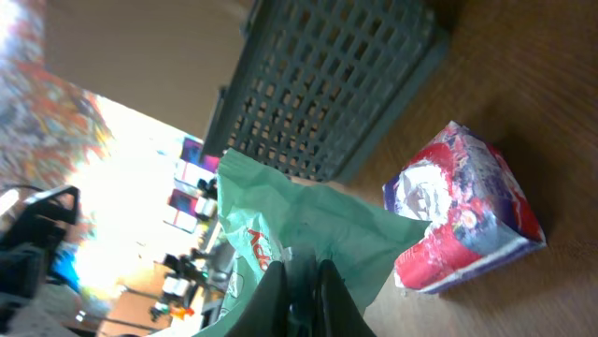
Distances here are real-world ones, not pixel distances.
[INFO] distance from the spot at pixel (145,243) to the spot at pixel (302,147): 136 in
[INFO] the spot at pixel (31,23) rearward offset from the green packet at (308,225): 81 in
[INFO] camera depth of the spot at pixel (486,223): 9 in
